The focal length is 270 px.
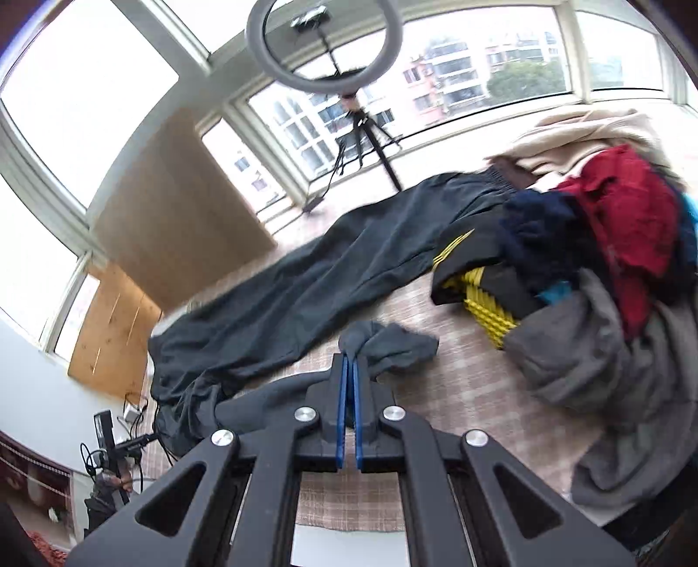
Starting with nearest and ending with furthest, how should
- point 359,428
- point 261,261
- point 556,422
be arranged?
1. point 359,428
2. point 556,422
3. point 261,261

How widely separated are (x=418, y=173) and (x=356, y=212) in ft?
0.501

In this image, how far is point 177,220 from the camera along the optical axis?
55.4 cm

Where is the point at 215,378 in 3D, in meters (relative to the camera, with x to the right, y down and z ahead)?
(-0.219, 0.142, 0.388)

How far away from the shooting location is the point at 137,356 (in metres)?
0.671

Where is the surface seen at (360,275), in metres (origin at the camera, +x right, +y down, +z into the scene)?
(0.018, -0.025, 0.398)

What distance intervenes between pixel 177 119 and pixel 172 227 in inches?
10.85

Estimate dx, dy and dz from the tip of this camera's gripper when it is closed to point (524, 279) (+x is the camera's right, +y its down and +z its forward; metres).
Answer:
(0.151, -0.047, 0.067)

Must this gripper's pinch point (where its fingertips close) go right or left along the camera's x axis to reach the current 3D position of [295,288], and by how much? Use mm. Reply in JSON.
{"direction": "left", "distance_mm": 89}

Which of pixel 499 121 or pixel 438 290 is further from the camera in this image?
pixel 499 121

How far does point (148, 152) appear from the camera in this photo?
426 mm

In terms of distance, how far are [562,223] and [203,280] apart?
2.568 feet

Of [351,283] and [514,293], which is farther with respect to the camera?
[351,283]

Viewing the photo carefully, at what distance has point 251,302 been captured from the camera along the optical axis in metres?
0.485

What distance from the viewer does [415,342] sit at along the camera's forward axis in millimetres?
257

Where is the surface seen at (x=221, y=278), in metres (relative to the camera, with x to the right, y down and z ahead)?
(-0.321, -0.034, 0.625)

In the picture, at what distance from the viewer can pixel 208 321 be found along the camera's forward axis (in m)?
0.495

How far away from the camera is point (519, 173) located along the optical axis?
0.346 m

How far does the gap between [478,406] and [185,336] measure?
53.2cm

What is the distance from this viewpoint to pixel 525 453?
17.9cm

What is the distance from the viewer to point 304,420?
0.232 ft

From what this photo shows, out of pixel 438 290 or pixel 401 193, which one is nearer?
pixel 438 290

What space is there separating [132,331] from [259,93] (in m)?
0.826

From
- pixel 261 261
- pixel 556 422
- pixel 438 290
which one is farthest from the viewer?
pixel 261 261

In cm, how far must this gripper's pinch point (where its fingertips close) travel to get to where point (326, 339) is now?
24.6

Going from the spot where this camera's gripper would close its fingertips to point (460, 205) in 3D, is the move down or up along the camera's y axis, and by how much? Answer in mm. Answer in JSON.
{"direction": "up", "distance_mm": 171}

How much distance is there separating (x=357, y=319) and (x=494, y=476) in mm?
320
